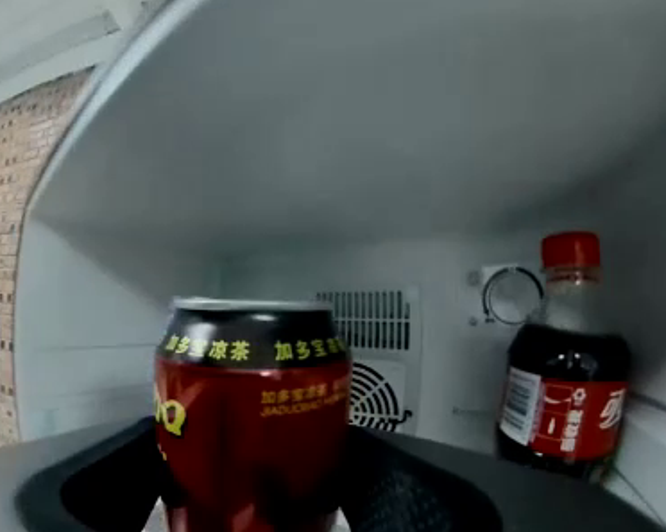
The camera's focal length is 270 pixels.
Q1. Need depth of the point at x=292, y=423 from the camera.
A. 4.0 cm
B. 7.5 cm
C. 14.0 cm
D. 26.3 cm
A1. B

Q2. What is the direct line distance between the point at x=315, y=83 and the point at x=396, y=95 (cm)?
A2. 2.9 cm.

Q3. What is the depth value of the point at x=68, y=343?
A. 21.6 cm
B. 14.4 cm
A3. B

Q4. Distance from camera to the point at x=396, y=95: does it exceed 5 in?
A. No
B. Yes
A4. A

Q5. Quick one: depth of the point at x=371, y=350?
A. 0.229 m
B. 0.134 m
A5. A

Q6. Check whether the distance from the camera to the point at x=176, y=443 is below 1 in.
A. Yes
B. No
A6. B

